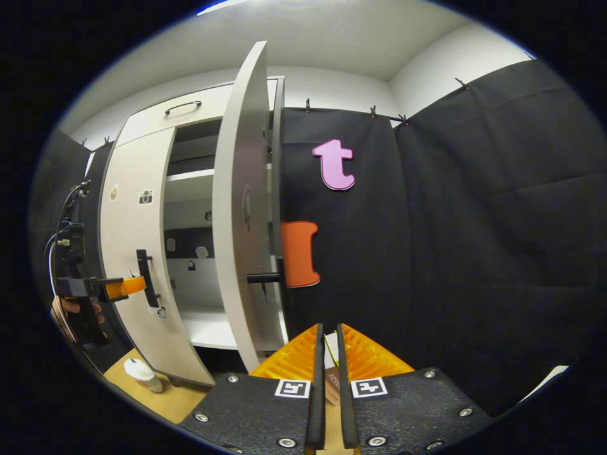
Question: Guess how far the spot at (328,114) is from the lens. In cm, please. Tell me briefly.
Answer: 70.3 cm from the camera.

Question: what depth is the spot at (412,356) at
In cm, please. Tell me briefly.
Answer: Approximately 63.3 cm.

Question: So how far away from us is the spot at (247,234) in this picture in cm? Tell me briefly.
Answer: Roughly 15.2 cm.

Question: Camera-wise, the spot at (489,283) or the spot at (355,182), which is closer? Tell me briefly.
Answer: Closer: the spot at (489,283)

